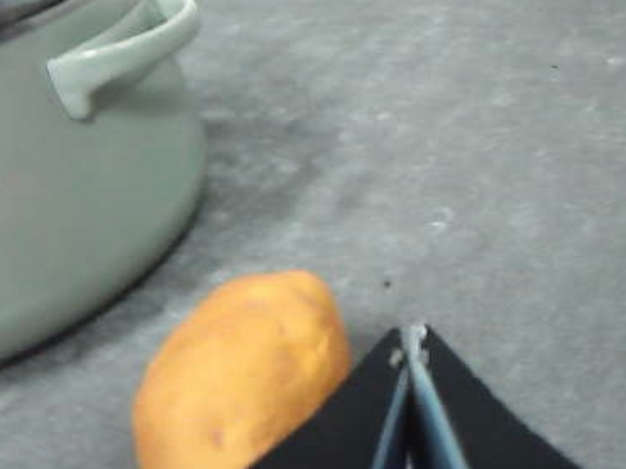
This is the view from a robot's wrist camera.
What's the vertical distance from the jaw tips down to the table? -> 0.123 m
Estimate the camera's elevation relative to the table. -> 0.217 m
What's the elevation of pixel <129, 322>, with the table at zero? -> 0.000 m
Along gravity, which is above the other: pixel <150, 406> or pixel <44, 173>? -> Pixel <44, 173>
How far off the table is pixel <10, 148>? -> 0.100 m
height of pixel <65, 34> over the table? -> 0.129 m
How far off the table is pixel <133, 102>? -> 0.093 m
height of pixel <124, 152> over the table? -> 0.075 m
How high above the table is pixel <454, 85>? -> 0.000 m
